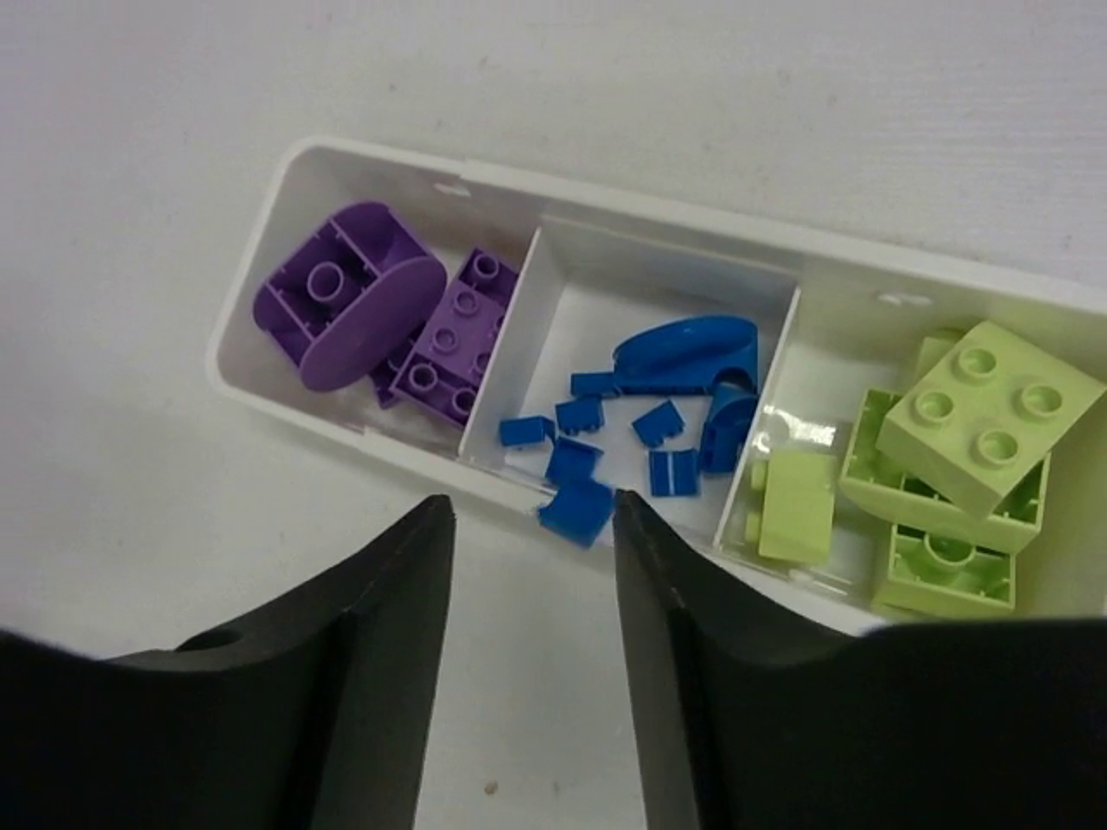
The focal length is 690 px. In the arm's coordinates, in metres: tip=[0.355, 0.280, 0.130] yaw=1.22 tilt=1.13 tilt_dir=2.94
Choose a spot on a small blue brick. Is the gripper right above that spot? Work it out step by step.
Small blue brick: pixel (578, 514)
Going straight down, the gripper lands at: (581, 522)
Gap right in the picture ≈ -0.001 m
Gap up in the picture ≈ 0.003 m
Picture right, in the arm's axes = (cos(yaw), sin(yaw)) = (cos(1.22), sin(1.22)) = (0.344, 0.939)
Picture up, in the arm's axes = (-sin(yaw), cos(yaw)) = (-0.939, 0.344)
Move = gap right × picture right + gap up × picture up = -0.001 × (0.344, 0.939) + 0.003 × (-0.939, 0.344) = (-0.003, 0.000) m
New position = tip + move = (0.355, 0.280) + (-0.003, 0.000) = (0.352, 0.280) m
Length of the move = √((-0.003)² + 0.000²) = 0.003 m
Lined up (within 0.02 m)? 0.003 < 0.02, so yes
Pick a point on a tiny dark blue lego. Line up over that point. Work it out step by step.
Tiny dark blue lego: pixel (531, 431)
Going straight down, the gripper lands at: (581, 522)
Gap right in the picture ≈ -0.029 m
Gap up in the picture ≈ 0.036 m
Picture right, in the arm's axes = (cos(yaw), sin(yaw)) = (cos(1.22), sin(1.22)) = (0.344, 0.939)
Picture up, in the arm's axes = (-sin(yaw), cos(yaw)) = (-0.939, 0.344)
Move = gap right × picture right + gap up × picture up = -0.029 × (0.344, 0.939) + 0.036 × (-0.939, 0.344) = (-0.044, -0.015) m
New position = tip + move = (0.355, 0.280) + (-0.044, -0.015) = (0.311, 0.265) m
Length of the move = √((-0.044)² + (-0.015)²) = 0.046 m
Lined up before the move (within 0.02 m)? 0.046 ≥ 0.02, so no
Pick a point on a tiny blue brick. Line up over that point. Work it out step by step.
Tiny blue brick: pixel (663, 422)
Going straight down, the gripper lands at: (581, 522)
Gap right in the picture ≈ 0.016 m
Gap up in the picture ≈ 0.038 m
Picture right, in the arm's axes = (cos(yaw), sin(yaw)) = (cos(1.22), sin(1.22)) = (0.344, 0.939)
Picture up, in the arm's axes = (-sin(yaw), cos(yaw)) = (-0.939, 0.344)
Move = gap right × picture right + gap up × picture up = 0.016 × (0.344, 0.939) + 0.038 × (-0.939, 0.344) = (-0.030, 0.028) m
New position = tip + move = (0.355, 0.280) + (-0.030, 0.028) = (0.325, 0.308) m
Length of the move = √((-0.030)² + 0.028²) = 0.041 m
Lined up before the move (within 0.02 m)? 0.041 ≥ 0.02, so no
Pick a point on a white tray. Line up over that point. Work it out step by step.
White tray: pixel (616, 263)
Going straight down, the gripper lands at: (581, 522)
Gap right in the picture ≈ 0.004 m
Gap up in the picture ≈ 0.093 m
Picture right, in the arm's axes = (cos(yaw), sin(yaw)) = (cos(1.22), sin(1.22)) = (0.344, 0.939)
Picture up, in the arm's axes = (-sin(yaw), cos(yaw)) = (-0.939, 0.344)
Move = gap right × picture right + gap up × picture up = 0.004 × (0.344, 0.939) + 0.093 × (-0.939, 0.344) = (-0.086, 0.036) m
New position = tip + move = (0.355, 0.280) + (-0.086, 0.036) = (0.269, 0.316) m
Length of the move = √((-0.086)² + 0.036²) = 0.093 m
Lined up before the move (within 0.02 m)? 0.093 ≥ 0.02, so no
